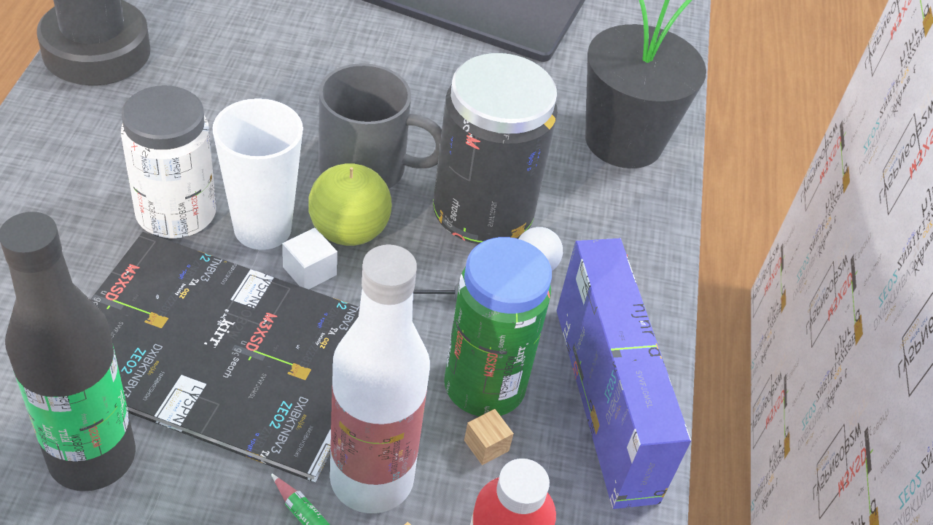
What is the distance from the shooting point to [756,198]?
201.6 centimetres

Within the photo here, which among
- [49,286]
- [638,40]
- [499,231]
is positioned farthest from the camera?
[638,40]

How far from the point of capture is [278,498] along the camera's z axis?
2.509 feet

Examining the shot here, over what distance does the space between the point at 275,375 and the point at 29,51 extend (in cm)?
149.8

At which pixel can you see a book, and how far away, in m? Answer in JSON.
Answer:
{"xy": [225, 353], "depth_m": 0.828}

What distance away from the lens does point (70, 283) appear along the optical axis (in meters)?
0.633

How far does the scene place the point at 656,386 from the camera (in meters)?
0.754

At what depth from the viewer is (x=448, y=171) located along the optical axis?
89.4 cm

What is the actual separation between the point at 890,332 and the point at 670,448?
1.804ft

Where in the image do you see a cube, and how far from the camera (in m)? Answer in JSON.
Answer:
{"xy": [488, 437], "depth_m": 0.787}

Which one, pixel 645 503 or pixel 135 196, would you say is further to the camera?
pixel 135 196

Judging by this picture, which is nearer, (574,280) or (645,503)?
(645,503)

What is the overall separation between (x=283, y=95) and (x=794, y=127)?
139.3 cm

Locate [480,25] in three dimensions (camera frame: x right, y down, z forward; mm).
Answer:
(14, -241, 1120)

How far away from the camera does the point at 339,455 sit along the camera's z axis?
0.727 meters

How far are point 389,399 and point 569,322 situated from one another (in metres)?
0.243

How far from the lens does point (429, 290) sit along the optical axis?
0.888 metres

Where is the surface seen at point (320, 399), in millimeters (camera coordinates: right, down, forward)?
(-108, 101, 810)

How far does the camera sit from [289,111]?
85.7 centimetres
